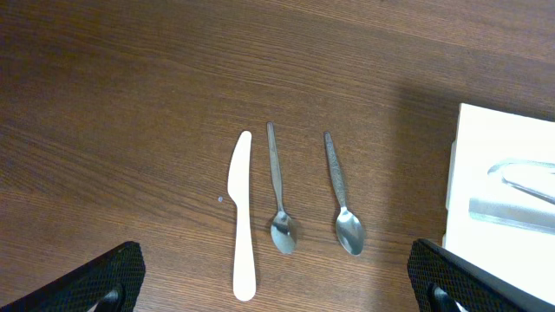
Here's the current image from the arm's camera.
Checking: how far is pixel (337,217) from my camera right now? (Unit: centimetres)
30.2

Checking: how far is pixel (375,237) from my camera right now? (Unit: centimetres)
29.9

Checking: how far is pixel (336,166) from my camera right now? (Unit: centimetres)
31.2

